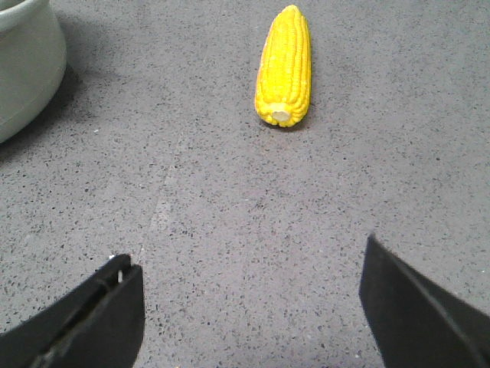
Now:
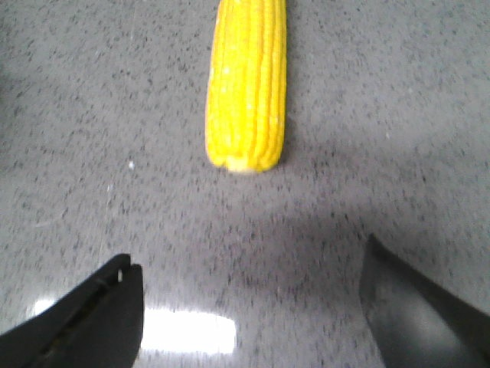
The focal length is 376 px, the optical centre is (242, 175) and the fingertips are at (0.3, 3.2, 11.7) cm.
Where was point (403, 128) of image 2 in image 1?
[392, 114]
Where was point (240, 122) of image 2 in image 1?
[282, 79]
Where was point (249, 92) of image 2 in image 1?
[288, 66]
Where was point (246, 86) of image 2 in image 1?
[286, 63]
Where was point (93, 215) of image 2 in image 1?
[167, 148]
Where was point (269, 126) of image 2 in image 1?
[301, 85]
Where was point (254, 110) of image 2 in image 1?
[291, 74]
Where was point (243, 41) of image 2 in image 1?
[284, 45]
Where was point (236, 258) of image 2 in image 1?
[272, 179]
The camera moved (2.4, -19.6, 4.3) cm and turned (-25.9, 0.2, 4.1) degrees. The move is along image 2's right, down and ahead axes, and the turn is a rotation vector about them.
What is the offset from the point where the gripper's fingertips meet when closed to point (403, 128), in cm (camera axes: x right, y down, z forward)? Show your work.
In image 1: (392, 114)
Lens distortion: small
With the camera's turn undone = (392, 114) rotated by (25.9, -0.2, -4.1) degrees = (410, -103)
Shift in y = -103 - 128 = -231 px
Pixels from centre = -103 - 175 = -278 px
Depth = (focal length * move down - pixels from centre * move ahead) / shift = (376 * (-19.6) - (-278) * 4.3) / (-231) = (-7369.6 - (-1195.4)) / (-231) = -6174.2 / (-231) = 26.7 cm
Right of the camera = (x - centre x) * depth / focal length = (403 - 242) * 26.7 / 376 = 11.4 cm
Down from the camera = (y - centre y) * depth / focal length = (128 - 175) * 26.7 / 376 = -3.3 cm
Offset = (right, down, depth) - fingertips = (11.4, -3.3, 26.7) - (0.3, 3.2, 11.7) = (11.1, -6.5, 15.0) cm
If I closed now, would that point be between the fingertips? no
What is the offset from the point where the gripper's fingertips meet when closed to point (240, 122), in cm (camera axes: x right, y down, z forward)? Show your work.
In image 1: (282, 79)
Lens distortion: small
With the camera's turn undone = (282, 79) rotated by (25.9, -0.2, -4.1) degrees = (275, -147)
Shift in y = -147 - 122 = -269 px
Pixels from centre = -147 - 175 = -322 px
Depth = (focal length * move down - pixels from centre * move ahead) / shift = (376 * (-19.6) - (-322) * 4.3) / (-269) = (-7369.6 - (-1384.6)) / (-269) = -5985 / (-269) = 22.2 cm
Right of the camera = (x - centre x) * depth / focal length = (240 - 242) * 22.2 / 376 = -0.1 cm
Down from the camera = (y - centre y) * depth / focal length = (122 - 175) * 22.2 / 376 = -3.1 cm
Offset = (right, down, depth) - fingertips = (-0.1, -3.1, 22.2) - (0.3, 3.2, 11.7) = (-0.4, -6.3, 10.5) cm
If I closed now, would that point be between the fingertips? no
